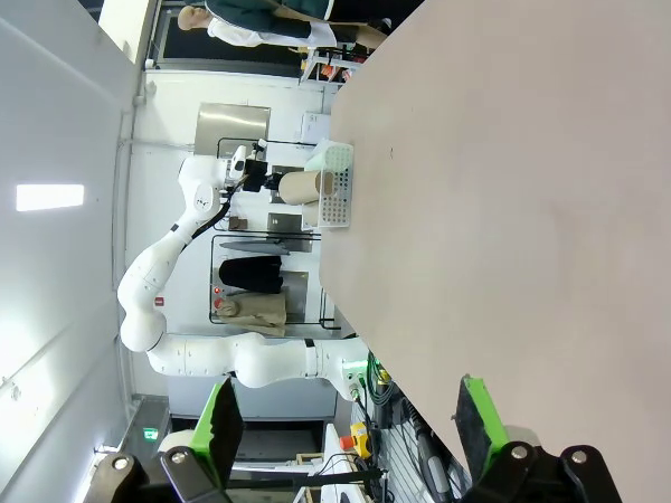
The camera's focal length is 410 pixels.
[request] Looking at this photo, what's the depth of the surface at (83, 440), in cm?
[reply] 273.9 centimetres
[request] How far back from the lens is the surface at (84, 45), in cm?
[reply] 228.5 centimetres
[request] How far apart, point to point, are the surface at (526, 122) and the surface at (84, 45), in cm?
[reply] 312.8 centimetres
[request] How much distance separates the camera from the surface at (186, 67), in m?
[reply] 3.788 metres
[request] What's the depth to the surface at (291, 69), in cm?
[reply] 404.7 centimetres
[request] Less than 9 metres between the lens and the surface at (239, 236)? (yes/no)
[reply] yes
